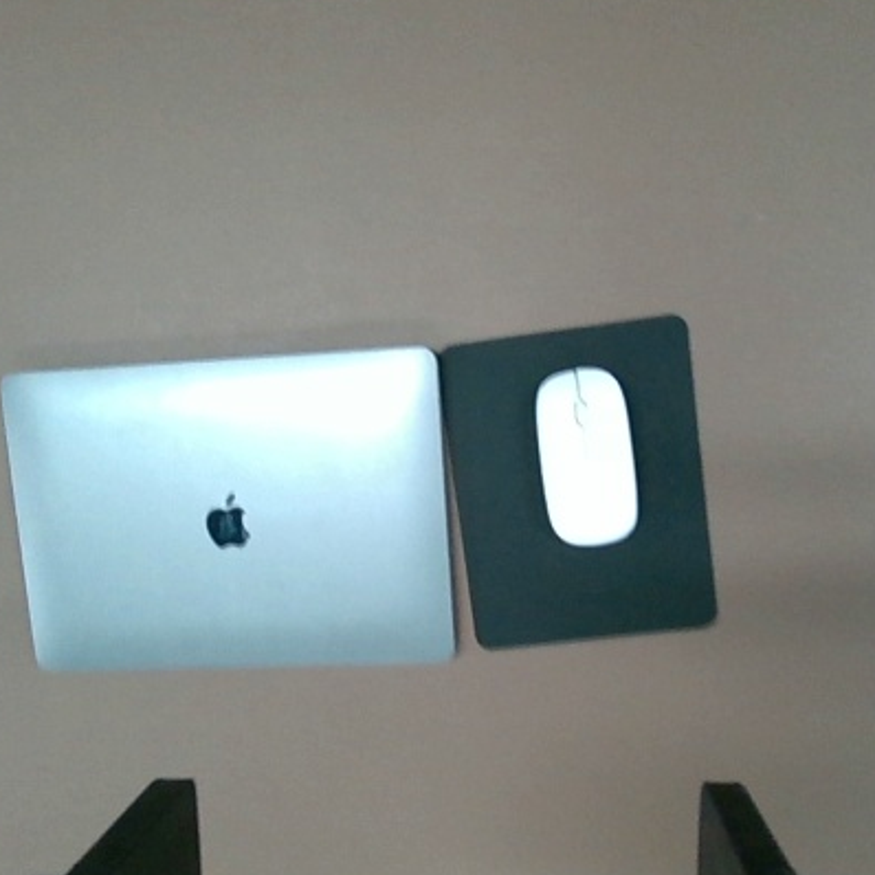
1. Would shoving the closed silver laptop rightward bring it closer to the middle of the picture?
Yes.
2. If the mouse slid steadily rightward across the picture while the closed silver laptop stayed put, would their side-to-side gap shrink at first?
No.
3. Which way should the mouse slide to reach the nearer side edge of the photo, left or right?
Right.
